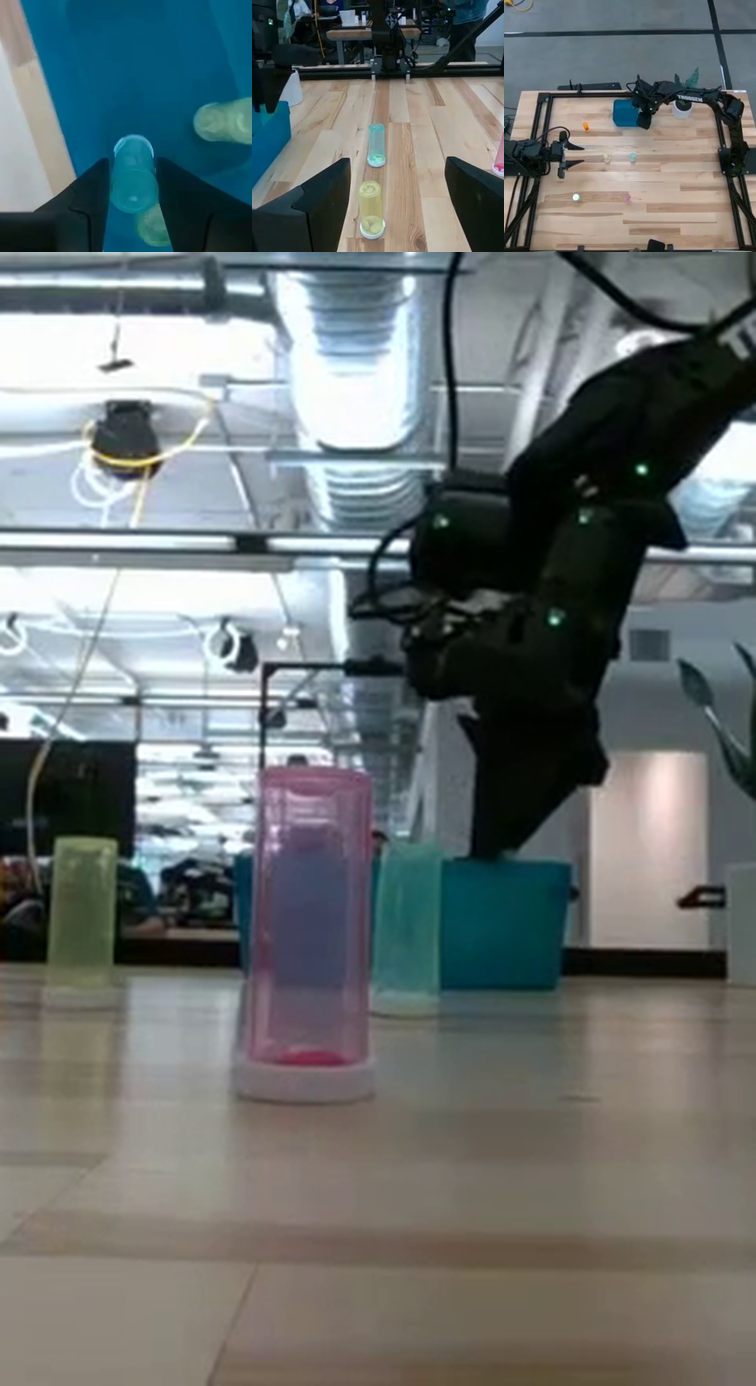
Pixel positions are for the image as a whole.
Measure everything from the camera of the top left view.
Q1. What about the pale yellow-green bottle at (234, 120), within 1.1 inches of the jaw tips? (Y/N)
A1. N

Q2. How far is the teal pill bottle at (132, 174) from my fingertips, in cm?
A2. My estimate: 1.6 centimeters.

